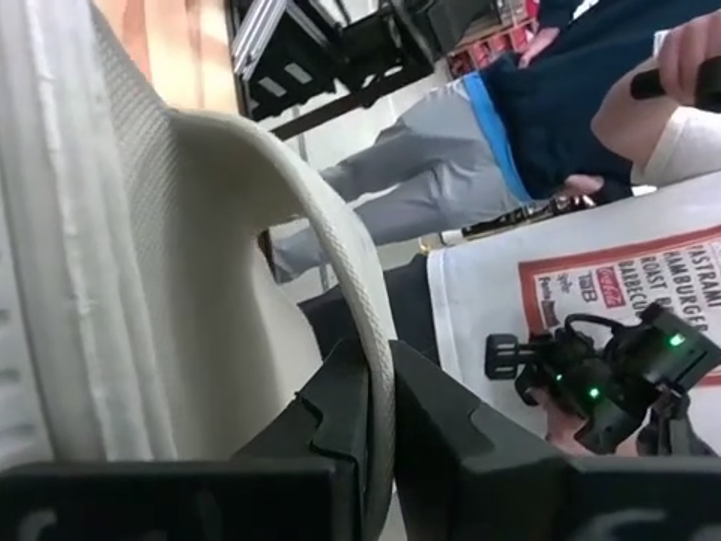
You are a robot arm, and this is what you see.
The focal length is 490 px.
checking depth order, the strap at (338, 257) or the surface at (217, 54) nearer the camera?
=> The strap at (338, 257) is closer to the camera.
what depth is the surface at (550, 57) at
=> That's 111.8 centimeters.
Give the 3D distance separating the strap at (338, 257) and the surface at (434, 268).
=> They're about 72.3 centimeters apart.
Find the depth of the surface at (418, 435).
=> The surface at (418, 435) sits about 7.2 centimeters away.
the surface at (395, 398) further from lens than the surface at (718, 191)
(Y/N)
=> N
Please tell me the depth of the surface at (434, 268) as seen from the camera.
=> Maybe 80.3 centimeters.
Range to the surface at (398, 421)?
=> Around 8.2 centimeters.
